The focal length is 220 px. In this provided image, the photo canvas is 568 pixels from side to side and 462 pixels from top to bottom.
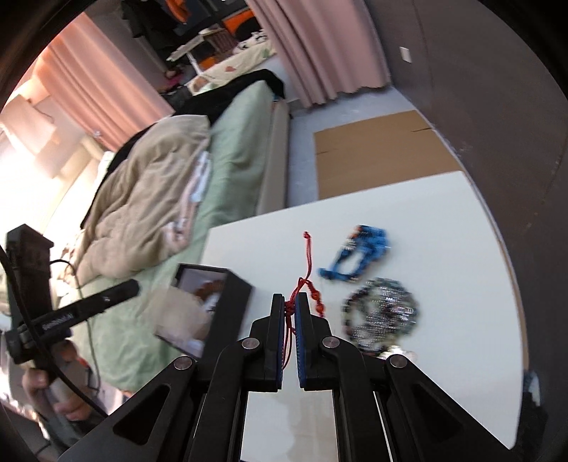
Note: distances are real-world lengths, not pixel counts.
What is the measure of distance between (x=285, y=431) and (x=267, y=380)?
19.5 cm

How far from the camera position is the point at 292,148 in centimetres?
124.7

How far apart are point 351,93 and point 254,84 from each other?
33.32 inches

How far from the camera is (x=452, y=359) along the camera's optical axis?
14.3cm

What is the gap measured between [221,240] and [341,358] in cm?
33.8

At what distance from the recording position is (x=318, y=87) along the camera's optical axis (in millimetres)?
1217

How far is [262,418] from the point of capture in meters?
0.192

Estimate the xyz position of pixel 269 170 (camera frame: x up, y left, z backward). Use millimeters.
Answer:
(275, 65, -781)

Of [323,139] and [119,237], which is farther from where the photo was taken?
[323,139]

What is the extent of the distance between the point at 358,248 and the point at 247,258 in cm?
16.3

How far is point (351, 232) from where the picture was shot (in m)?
0.270

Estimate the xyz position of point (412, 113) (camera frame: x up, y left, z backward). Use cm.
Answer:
(77.3, -74.6, -96.7)

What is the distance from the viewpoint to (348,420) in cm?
3.9

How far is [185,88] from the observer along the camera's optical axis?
132.4 centimetres

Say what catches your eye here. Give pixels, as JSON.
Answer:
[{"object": "red cord bracelet", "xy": [308, 263]}]

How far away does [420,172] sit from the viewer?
0.771 meters

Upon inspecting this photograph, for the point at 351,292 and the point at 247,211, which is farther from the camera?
the point at 247,211

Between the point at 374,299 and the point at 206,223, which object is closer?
the point at 374,299
